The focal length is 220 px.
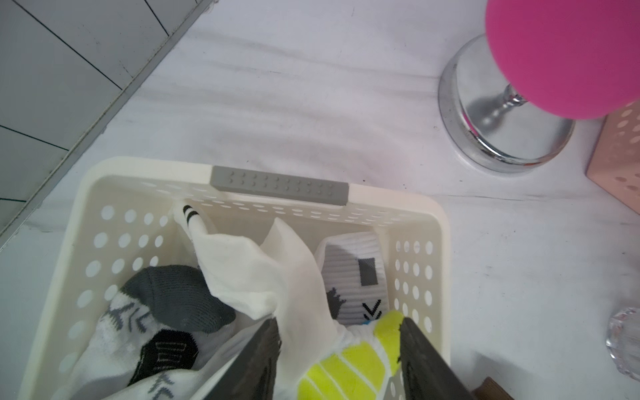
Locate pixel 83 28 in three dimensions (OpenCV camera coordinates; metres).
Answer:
(-0.224, -0.145, 0.203)

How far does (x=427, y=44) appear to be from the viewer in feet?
0.811

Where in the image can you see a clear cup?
[625, 339]

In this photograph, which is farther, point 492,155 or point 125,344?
point 492,155

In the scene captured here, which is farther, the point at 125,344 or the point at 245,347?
the point at 125,344

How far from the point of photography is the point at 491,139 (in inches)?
8.52

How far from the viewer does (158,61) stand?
0.691ft

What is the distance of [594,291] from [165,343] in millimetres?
393

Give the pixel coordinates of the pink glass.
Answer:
(567,52)

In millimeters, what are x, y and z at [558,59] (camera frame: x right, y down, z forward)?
(92, -54, 90)

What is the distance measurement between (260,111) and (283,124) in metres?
0.024

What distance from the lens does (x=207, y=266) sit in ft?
0.406

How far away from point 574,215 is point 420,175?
0.178m

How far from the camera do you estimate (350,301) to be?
0.585 feet

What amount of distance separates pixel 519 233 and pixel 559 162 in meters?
0.095

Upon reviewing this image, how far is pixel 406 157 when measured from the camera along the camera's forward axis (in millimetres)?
225

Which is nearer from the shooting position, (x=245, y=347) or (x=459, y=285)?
(x=245, y=347)

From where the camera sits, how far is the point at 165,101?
205mm

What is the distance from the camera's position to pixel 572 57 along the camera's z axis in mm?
87
